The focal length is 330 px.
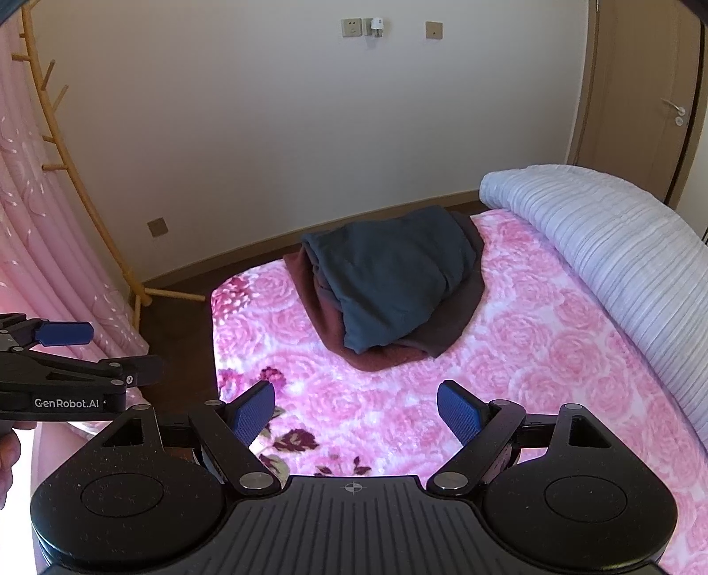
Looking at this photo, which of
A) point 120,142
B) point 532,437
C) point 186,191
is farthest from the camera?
point 186,191

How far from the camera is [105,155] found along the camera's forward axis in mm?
963

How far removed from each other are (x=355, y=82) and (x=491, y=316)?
3.795ft

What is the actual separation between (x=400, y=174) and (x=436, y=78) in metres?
0.542

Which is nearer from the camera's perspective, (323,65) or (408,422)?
(408,422)

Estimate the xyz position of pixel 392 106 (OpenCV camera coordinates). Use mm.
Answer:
(161, -932, 1308)

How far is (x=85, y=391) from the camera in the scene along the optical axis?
0.376 feet

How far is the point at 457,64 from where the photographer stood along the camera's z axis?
1218 millimetres

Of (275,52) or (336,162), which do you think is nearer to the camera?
(275,52)

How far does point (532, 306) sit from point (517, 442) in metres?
0.669

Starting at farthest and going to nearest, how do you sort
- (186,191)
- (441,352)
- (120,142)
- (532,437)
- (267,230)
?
(267,230) > (186,191) > (120,142) > (441,352) > (532,437)

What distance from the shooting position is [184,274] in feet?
4.920

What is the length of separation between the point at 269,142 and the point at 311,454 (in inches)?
49.38

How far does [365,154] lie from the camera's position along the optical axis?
1.448m

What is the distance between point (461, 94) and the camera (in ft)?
4.414

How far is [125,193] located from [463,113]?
1.668 m

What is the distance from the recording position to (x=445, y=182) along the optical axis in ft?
5.624

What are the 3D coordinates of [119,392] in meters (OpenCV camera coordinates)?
(-0.122, 0.042, 0.134)

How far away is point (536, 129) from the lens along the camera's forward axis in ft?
5.278

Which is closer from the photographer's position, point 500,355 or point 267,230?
point 500,355

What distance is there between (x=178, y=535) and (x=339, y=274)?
583 millimetres

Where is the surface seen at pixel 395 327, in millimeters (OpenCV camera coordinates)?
(64, 29, 558)

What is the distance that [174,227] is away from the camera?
1335 millimetres
